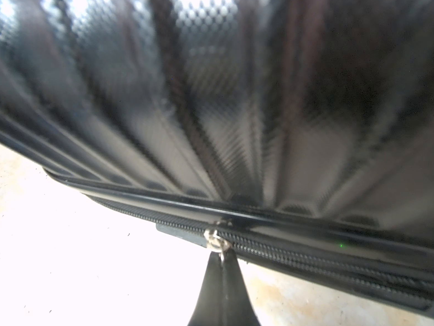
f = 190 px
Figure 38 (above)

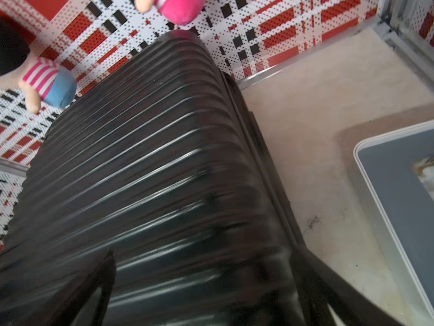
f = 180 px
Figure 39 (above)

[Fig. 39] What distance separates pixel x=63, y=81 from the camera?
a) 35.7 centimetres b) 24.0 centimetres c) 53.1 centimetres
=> a
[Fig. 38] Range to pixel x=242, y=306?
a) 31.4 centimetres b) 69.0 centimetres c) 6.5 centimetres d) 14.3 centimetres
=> c
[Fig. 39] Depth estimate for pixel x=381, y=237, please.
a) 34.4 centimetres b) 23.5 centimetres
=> b
